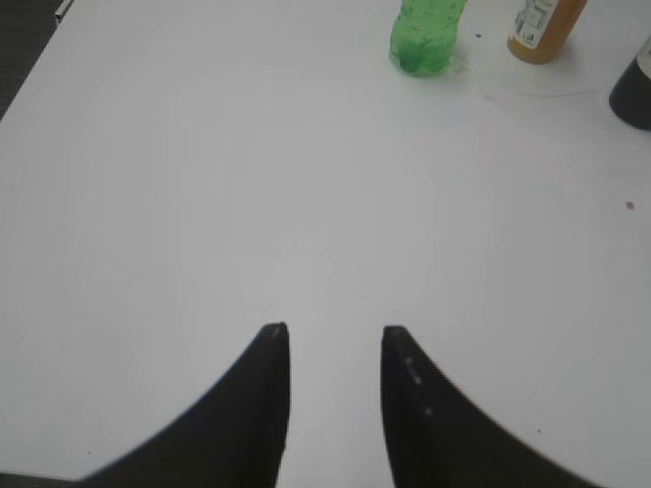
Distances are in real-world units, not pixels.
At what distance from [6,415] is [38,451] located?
32mm

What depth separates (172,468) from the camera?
0.213ft

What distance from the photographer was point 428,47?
49.4 cm

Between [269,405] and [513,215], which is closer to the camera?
[269,405]

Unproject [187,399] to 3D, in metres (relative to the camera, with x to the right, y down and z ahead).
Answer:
(-0.088, 0.105, 0.312)

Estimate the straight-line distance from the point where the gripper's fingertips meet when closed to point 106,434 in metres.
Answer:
0.24

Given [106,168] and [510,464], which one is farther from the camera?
[106,168]

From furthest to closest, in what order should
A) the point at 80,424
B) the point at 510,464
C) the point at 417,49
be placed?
the point at 417,49, the point at 80,424, the point at 510,464

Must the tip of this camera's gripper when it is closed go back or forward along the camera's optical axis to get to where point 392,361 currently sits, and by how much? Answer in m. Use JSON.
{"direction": "back", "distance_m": 0.022}

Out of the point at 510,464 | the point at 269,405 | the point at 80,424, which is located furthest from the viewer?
the point at 80,424

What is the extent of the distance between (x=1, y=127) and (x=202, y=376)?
0.972 ft

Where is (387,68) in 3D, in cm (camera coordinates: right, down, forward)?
(6.1, -16.9, 52.6)

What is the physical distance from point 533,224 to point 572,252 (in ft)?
0.12

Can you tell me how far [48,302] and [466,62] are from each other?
456 millimetres

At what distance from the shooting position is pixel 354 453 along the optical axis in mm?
301

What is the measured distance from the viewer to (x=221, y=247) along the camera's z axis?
380mm

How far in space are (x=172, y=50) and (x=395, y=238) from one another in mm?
311

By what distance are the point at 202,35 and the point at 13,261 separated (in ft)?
1.00

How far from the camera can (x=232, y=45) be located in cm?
53.0

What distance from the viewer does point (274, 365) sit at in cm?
9.8

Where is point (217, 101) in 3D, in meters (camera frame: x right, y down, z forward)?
(-0.106, -0.123, 0.477)

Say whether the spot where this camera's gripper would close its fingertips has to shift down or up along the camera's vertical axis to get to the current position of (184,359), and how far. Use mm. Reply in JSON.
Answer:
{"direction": "down", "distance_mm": 52}

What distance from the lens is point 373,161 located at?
44.5cm

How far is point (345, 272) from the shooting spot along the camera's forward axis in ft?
1.23

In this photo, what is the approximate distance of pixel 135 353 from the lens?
32.7 centimetres

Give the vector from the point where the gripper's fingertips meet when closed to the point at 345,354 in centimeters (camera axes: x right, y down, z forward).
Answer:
(0.9, 5.2, 21.7)

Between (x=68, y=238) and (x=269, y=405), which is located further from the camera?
(x=68, y=238)
